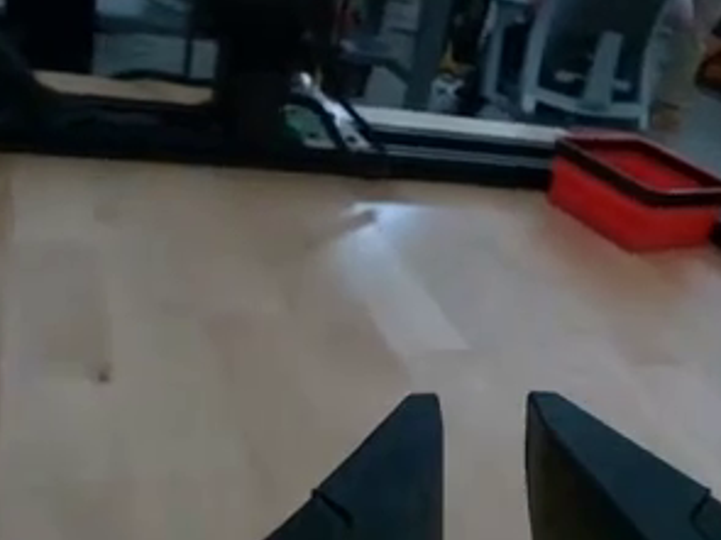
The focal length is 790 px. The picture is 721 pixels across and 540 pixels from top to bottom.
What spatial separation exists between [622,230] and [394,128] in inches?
8.17

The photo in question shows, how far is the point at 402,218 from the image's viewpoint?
54.2 centimetres

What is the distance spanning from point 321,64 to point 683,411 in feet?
1.10

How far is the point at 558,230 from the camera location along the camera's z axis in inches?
22.81

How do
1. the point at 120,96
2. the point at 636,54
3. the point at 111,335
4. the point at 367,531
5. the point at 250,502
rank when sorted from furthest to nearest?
1. the point at 636,54
2. the point at 120,96
3. the point at 111,335
4. the point at 250,502
5. the point at 367,531

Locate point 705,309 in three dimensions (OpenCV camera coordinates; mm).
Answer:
(228, 26, 512)

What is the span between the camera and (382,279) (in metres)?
0.46

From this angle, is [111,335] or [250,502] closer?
[250,502]

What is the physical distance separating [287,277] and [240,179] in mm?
135

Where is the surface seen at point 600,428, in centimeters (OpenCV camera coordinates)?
(2.7, 1.8, 8.9)

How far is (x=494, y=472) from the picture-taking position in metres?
0.32

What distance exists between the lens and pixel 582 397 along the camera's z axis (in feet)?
1.27

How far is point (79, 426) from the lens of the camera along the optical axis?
0.982 feet

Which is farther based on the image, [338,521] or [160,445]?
[160,445]

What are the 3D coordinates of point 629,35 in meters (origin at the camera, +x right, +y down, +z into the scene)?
(0.764, -0.665, 2.221)

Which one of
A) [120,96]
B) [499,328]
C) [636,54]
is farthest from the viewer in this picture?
[636,54]

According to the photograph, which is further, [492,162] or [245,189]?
[492,162]

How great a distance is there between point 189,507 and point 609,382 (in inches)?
9.05

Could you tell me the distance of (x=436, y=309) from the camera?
17.21 inches

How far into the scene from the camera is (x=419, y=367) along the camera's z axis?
0.38 meters

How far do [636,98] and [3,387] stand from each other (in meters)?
2.26

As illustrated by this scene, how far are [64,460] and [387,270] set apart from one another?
0.756 feet

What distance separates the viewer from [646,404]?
1.284 ft
